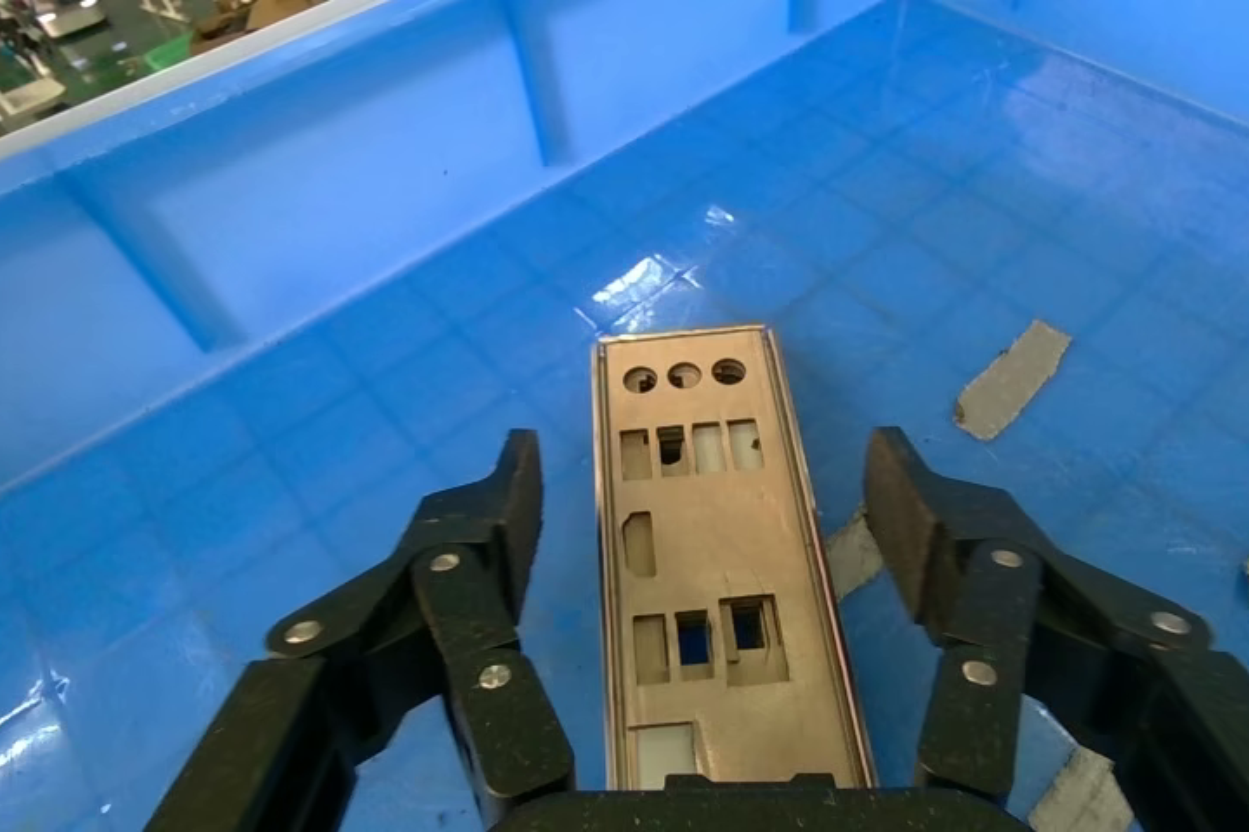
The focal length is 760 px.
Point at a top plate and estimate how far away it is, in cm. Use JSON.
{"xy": [705, 555], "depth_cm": 16.8}
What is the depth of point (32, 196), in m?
0.17
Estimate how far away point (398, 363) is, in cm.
22.8
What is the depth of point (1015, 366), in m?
0.21
